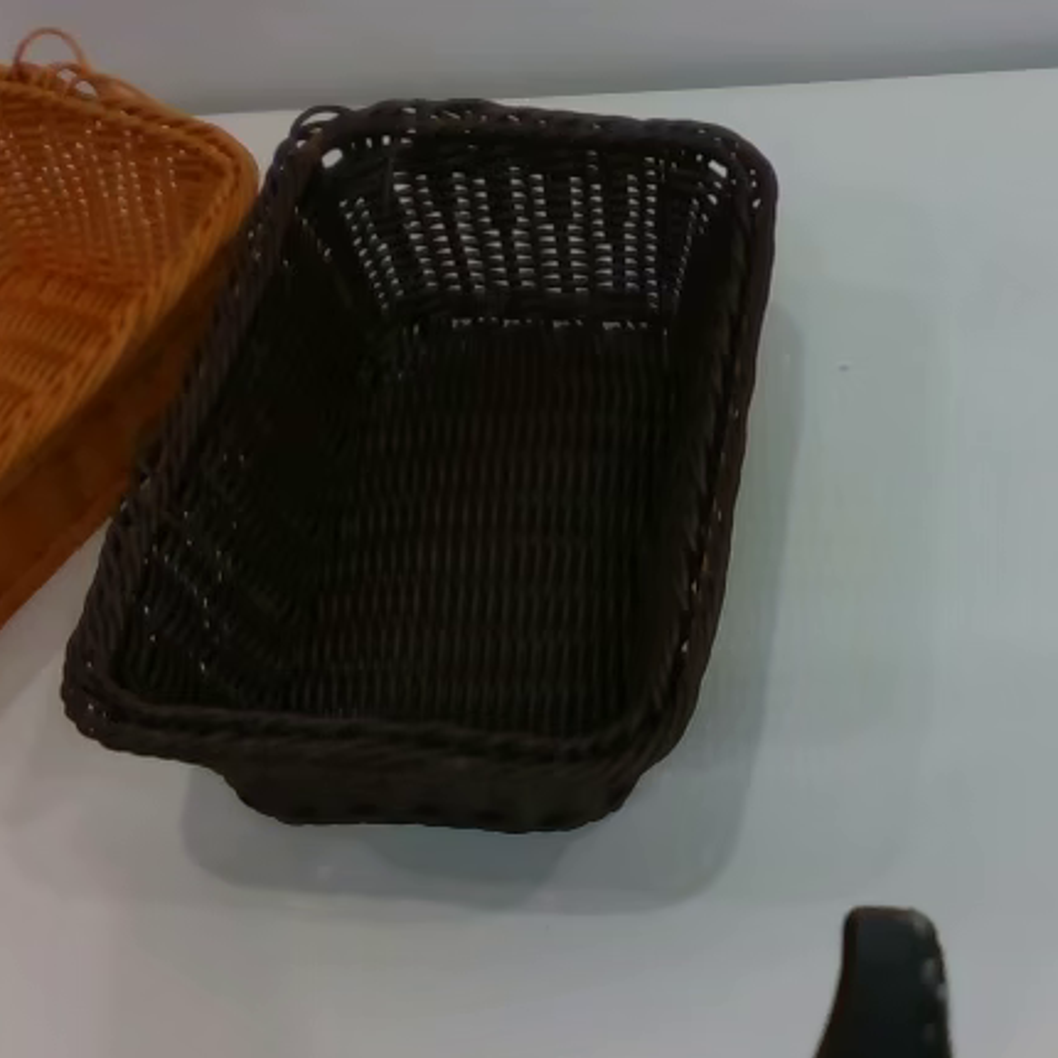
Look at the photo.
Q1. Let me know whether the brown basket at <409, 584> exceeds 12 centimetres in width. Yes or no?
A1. Yes.

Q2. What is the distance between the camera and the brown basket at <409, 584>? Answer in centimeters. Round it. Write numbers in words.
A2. Fifty-nine centimetres.

